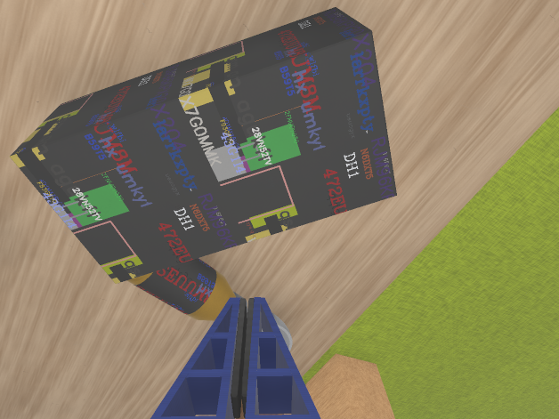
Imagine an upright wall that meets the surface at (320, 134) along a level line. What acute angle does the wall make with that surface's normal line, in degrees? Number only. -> 0
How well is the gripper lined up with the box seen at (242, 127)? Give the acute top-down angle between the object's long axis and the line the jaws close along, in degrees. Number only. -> 17
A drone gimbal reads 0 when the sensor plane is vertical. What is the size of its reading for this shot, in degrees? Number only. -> 54
